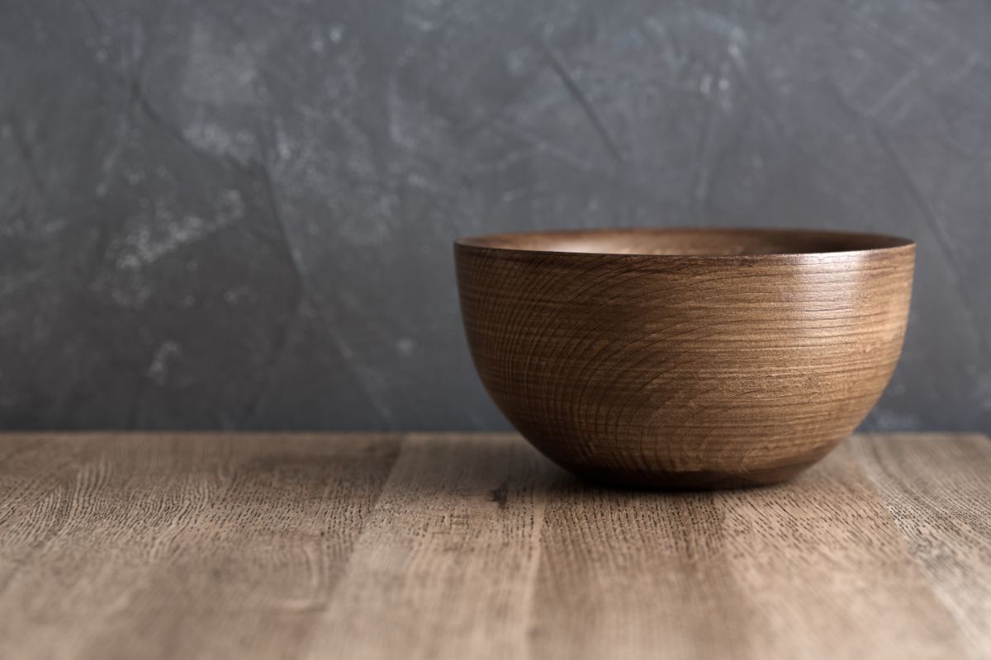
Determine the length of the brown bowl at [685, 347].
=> approximately 17.7 cm
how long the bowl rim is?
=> approximately 21.0 cm
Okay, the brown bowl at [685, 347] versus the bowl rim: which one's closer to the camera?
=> the brown bowl
